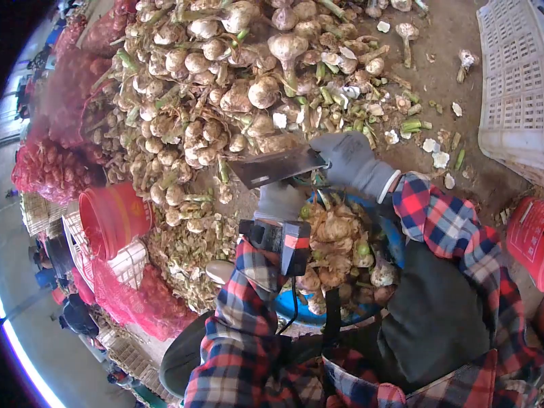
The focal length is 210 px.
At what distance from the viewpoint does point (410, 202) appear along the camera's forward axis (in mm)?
219

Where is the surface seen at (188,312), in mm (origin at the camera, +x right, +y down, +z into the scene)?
(-365, 448, 748)

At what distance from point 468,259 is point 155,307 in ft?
3.381

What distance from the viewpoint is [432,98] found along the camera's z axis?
347 millimetres

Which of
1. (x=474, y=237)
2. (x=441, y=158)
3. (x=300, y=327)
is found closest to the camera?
(x=474, y=237)

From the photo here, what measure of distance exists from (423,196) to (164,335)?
1051mm

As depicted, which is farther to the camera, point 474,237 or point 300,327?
point 300,327

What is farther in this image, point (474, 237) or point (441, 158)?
point (441, 158)

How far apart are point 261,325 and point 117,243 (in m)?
0.590

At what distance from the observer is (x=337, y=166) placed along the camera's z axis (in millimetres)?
274

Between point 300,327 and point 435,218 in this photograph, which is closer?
point 435,218

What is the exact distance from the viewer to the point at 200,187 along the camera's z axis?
0.616 m

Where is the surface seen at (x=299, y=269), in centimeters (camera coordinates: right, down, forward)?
(3.3, 8.2, 25.0)

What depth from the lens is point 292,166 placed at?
267 mm

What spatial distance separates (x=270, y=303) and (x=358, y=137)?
25.7cm

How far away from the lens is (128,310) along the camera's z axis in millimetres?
617

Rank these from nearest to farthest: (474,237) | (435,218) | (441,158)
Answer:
(474,237)
(435,218)
(441,158)

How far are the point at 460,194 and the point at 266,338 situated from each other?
564 mm

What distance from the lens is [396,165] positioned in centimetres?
42.8

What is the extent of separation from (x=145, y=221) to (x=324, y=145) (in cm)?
72.8

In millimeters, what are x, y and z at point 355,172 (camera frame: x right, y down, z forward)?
(112, -44, 267)

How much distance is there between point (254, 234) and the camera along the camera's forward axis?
28.0 centimetres

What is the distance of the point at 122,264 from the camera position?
68.4 centimetres
